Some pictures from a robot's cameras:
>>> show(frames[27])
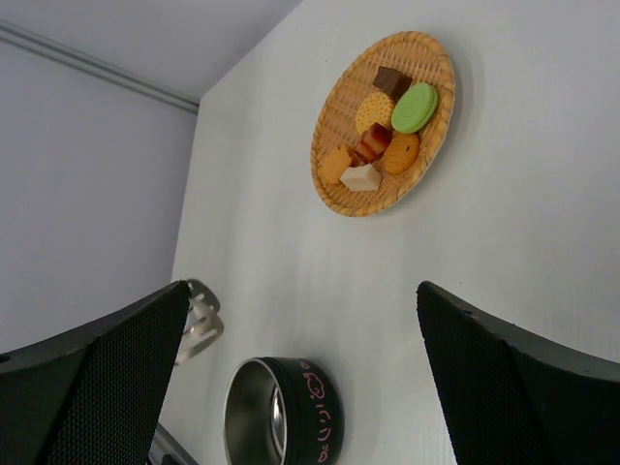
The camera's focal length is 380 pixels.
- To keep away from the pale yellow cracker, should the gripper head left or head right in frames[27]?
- left
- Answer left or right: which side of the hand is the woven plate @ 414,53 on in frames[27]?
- right
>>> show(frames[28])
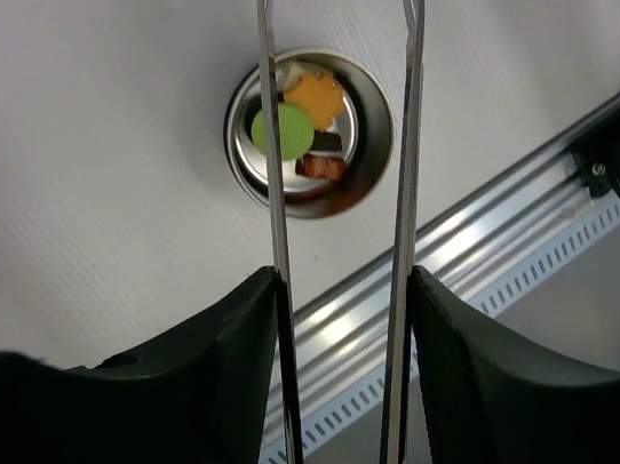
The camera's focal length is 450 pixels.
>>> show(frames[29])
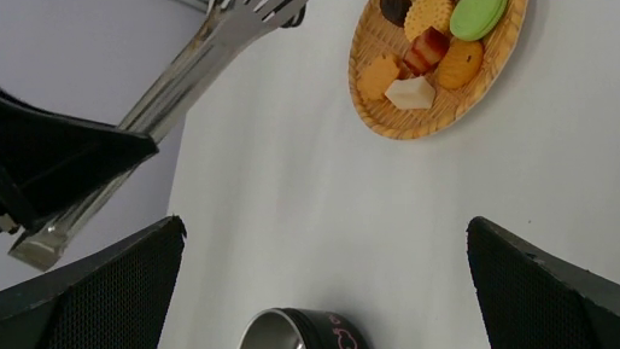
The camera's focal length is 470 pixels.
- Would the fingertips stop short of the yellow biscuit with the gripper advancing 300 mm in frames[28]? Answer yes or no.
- no
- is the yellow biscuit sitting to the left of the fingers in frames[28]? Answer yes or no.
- yes
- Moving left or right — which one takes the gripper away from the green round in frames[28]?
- right
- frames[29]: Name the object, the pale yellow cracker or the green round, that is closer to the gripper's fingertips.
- the green round
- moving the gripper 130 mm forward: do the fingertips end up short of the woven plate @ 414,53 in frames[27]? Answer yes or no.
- yes
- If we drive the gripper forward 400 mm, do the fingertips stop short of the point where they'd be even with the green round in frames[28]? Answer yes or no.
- no
